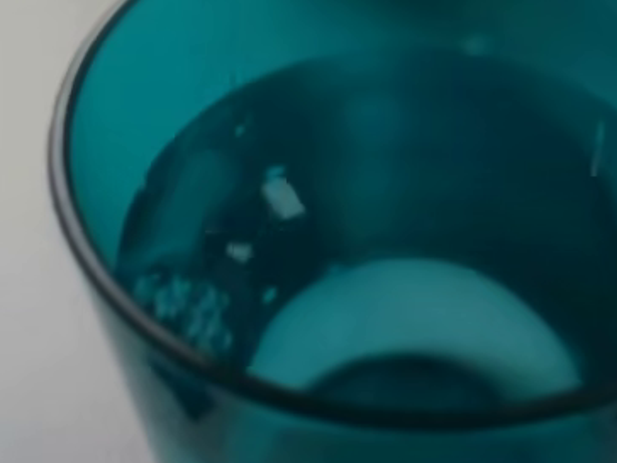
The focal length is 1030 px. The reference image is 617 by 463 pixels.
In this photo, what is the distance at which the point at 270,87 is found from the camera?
131 millimetres

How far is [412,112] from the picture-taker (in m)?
0.14

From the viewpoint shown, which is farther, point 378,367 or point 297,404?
point 378,367

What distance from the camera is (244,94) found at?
0.425 ft

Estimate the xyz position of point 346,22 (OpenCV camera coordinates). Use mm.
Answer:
(5, -26, 129)

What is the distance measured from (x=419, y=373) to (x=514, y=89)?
0.06 meters

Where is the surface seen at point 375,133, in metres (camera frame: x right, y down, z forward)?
(0.009, -0.014, 0.142)

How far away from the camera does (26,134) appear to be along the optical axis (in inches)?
9.35

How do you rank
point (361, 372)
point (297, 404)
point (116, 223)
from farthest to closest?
point (361, 372) > point (116, 223) > point (297, 404)

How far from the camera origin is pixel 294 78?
132mm

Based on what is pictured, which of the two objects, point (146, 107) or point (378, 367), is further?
point (378, 367)

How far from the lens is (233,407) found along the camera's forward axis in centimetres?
8.2

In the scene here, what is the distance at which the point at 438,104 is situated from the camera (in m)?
0.14

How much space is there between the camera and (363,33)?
0.429 feet

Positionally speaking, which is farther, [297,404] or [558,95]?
[558,95]

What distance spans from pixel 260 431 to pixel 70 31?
196mm

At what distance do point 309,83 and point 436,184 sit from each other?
0.087 ft

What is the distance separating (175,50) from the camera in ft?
0.39

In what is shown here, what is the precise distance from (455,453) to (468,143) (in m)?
0.07

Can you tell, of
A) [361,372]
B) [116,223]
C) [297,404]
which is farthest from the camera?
[361,372]

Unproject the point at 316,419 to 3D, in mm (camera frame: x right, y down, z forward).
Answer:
(1, 14, 78)

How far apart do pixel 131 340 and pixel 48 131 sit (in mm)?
161

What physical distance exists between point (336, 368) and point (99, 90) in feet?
0.26
